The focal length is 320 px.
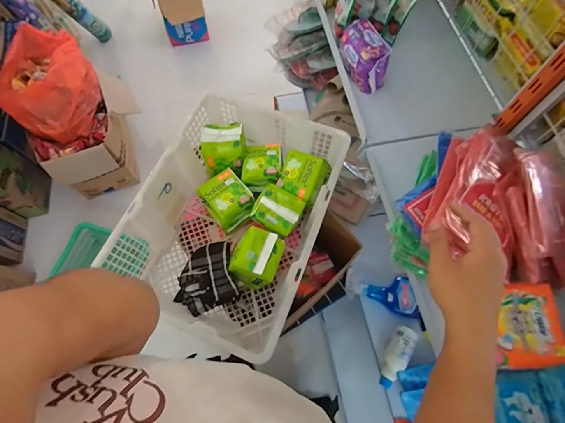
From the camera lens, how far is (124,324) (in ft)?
0.892

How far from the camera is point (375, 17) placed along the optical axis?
682 millimetres

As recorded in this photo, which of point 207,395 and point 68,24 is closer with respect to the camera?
point 207,395

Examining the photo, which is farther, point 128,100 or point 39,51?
point 128,100

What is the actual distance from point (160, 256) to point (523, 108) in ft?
2.604

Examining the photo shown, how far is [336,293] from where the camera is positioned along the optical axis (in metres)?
0.995

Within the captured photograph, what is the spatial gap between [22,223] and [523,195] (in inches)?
74.72

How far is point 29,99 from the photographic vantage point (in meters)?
1.151

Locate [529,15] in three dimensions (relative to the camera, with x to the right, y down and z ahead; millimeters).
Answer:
(441, -351, 573)

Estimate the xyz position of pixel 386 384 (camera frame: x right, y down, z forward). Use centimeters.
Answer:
(25.4, 42.2, 78.2)

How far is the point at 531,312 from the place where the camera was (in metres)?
0.416

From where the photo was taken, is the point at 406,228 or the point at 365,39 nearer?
the point at 406,228

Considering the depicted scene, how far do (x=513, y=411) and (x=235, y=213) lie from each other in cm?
54.2

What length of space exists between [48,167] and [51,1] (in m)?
1.047

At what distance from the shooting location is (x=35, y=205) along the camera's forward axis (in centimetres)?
149.3

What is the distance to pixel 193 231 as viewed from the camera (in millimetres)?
757

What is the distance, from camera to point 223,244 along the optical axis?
69.3 centimetres

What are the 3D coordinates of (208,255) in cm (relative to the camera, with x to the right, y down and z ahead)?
(-16.2, 9.6, 68.7)

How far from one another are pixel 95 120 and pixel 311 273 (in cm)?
114.1

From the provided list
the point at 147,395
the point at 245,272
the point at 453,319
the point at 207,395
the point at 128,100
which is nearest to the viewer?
the point at 147,395

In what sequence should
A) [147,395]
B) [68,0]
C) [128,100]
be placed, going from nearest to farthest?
[147,395] < [128,100] < [68,0]

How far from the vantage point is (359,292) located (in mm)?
859

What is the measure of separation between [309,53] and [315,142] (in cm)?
48.3
